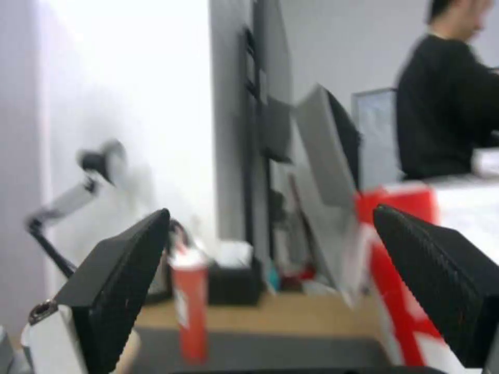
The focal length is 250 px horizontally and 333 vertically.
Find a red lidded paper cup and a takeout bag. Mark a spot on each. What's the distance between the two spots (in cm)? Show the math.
Red lidded paper cup: at (190, 304), depth ~ 57.0 cm
Takeout bag: at (391, 288), depth ~ 41.0 cm
Gap across the image ~ 37.3 cm
Depth gap = 57.0 - 41.0 = 16.0 cm
Total distance = sqrt(gap across the image**2 + depth gap**2) = sqrt(37.3**2 + 16.0**2) = 40.6 cm
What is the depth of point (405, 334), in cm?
39.4
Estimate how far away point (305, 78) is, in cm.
316.4
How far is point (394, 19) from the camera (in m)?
2.89
